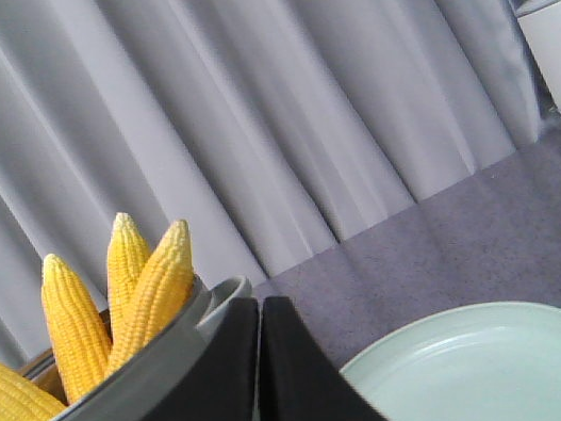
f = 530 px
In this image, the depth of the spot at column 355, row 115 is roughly 75.9 centimeters.
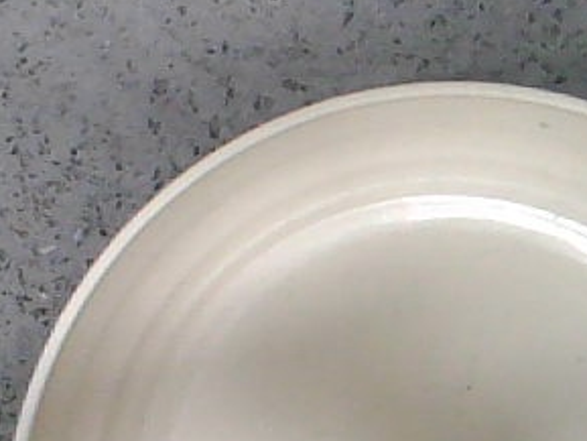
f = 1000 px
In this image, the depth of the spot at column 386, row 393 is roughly 24.0 centimeters.
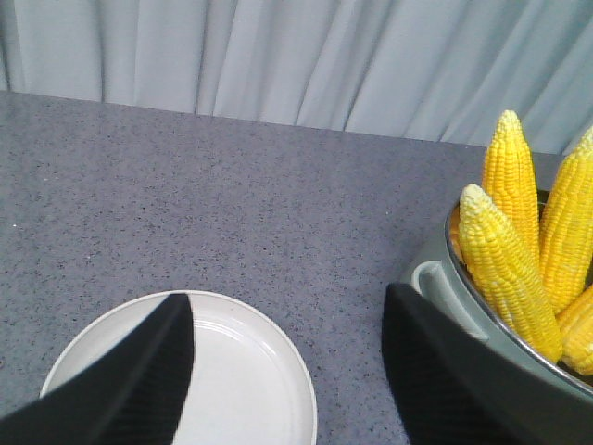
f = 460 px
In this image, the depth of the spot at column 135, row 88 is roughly 66.0 centimeters.
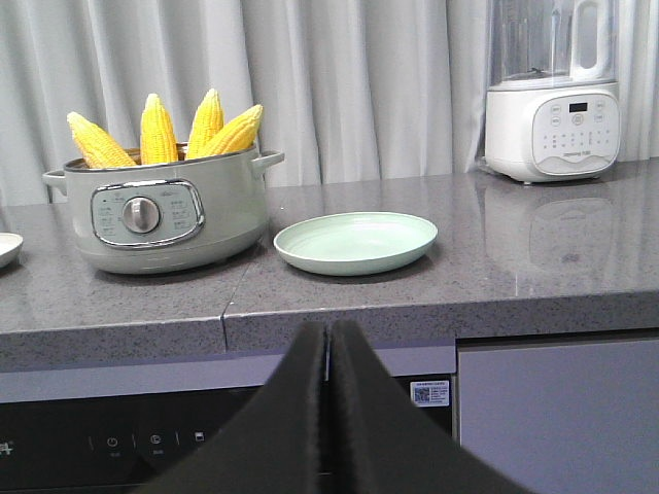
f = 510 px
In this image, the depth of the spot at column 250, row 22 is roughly 102.3 centimeters.
